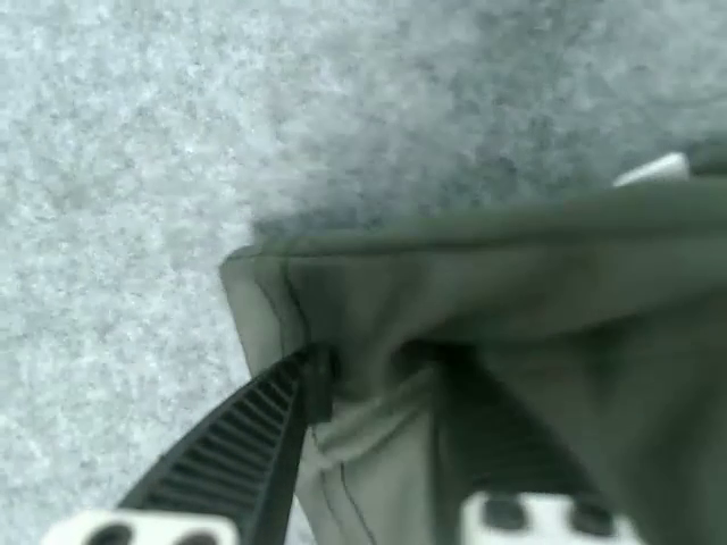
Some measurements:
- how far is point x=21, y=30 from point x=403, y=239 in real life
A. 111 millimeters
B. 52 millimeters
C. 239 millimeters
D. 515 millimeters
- A
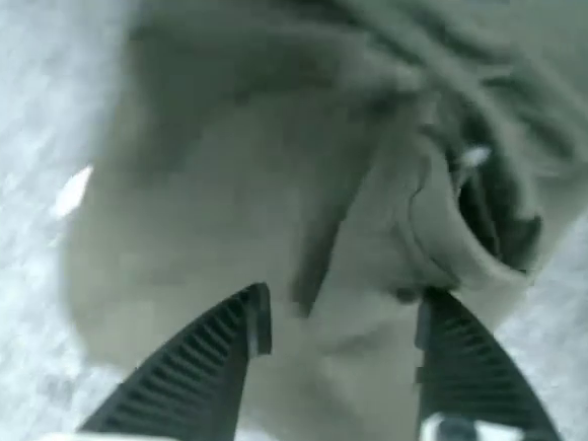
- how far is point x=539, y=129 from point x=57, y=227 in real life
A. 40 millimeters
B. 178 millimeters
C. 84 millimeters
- B
